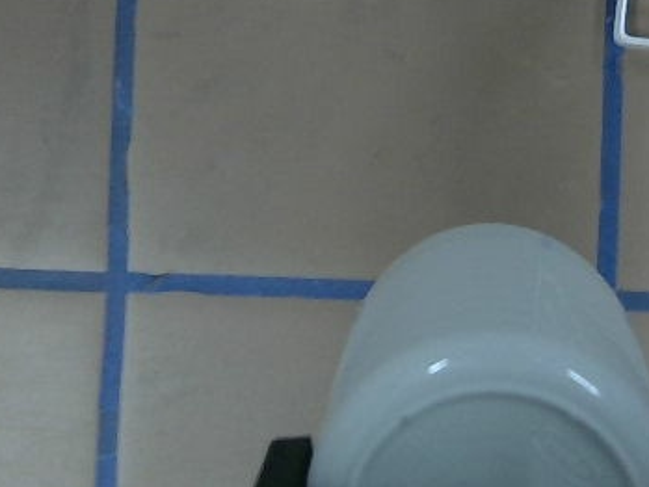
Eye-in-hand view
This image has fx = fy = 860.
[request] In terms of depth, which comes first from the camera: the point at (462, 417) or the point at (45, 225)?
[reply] the point at (462, 417)
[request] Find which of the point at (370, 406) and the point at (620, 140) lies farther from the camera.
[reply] the point at (620, 140)
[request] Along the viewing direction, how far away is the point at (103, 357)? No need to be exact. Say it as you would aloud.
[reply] four hundred forty-one millimetres
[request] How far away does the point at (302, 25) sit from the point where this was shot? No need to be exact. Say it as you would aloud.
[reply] four hundred fifteen millimetres
